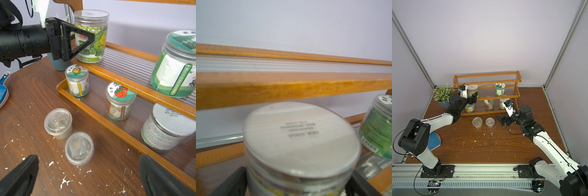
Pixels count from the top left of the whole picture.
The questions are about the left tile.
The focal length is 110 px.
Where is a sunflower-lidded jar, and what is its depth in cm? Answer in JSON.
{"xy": [76, 83], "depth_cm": 38.9}
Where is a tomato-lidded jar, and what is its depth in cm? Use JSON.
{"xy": [120, 102], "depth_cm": 30.0}
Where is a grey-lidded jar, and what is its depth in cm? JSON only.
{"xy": [168, 130], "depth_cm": 21.9}
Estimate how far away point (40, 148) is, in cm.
34.1
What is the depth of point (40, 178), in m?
0.29
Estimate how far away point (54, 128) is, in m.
0.31
